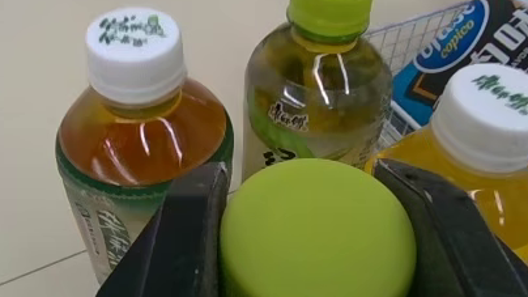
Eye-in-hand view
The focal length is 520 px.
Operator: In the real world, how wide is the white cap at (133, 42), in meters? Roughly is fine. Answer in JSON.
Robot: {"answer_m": 0.03}
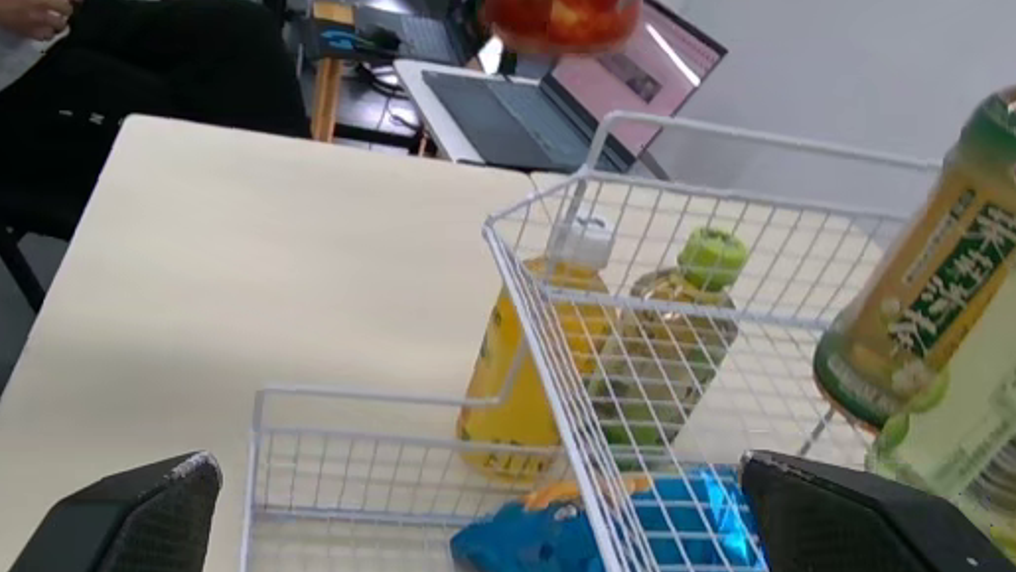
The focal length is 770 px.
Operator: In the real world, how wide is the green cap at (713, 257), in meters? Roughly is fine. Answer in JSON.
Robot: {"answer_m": 0.03}
